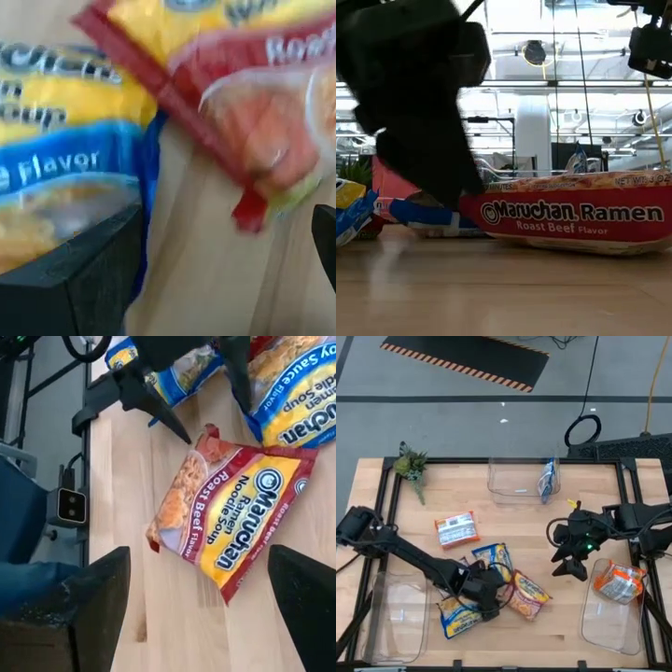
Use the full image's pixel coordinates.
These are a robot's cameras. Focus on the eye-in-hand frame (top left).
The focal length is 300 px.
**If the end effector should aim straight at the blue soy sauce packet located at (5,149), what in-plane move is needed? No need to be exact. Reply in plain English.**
3 inches left and 1 inch up should do it.

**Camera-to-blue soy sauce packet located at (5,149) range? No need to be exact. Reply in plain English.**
I'd estimate 4 inches.

